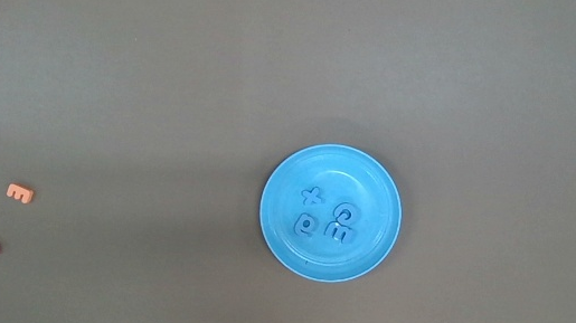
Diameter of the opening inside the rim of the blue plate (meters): 0.184
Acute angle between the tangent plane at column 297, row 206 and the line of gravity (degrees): 87
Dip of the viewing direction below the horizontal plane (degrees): 82
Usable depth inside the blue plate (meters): 0.018
